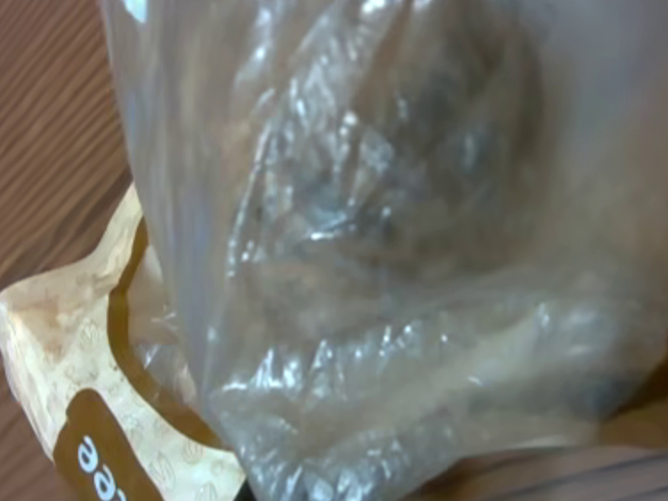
far object pixel (4, 212) vs pixel (77, 13):
pixel (4, 212)
pixel (613, 457) compared to pixel (18, 183), nearer:
pixel (613, 457)
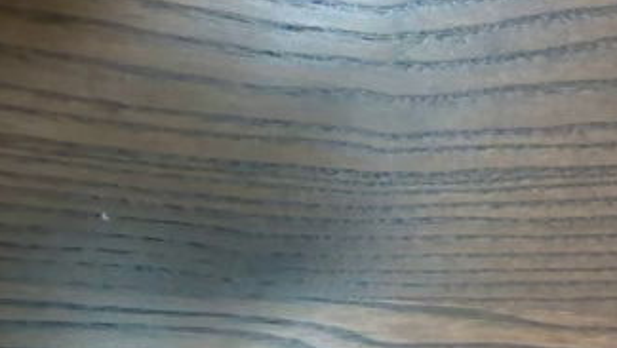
far object pixel (412, 263) vs pixel (303, 48):
pixel (412, 263)
pixel (433, 231) compared to pixel (44, 183), nearer:
pixel (44, 183)
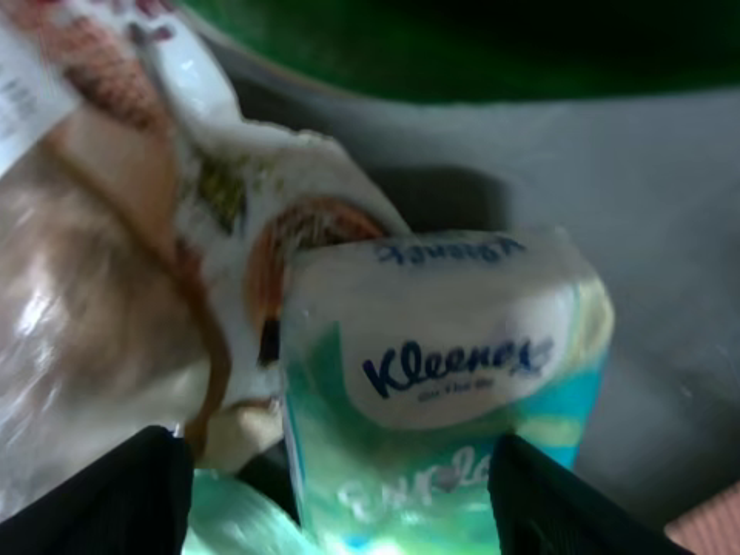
far object pixel (652, 151) vs pixel (5, 466):
pixel (652, 151)
pixel (88, 262) compared to pixel (258, 429), nearer:
pixel (88, 262)
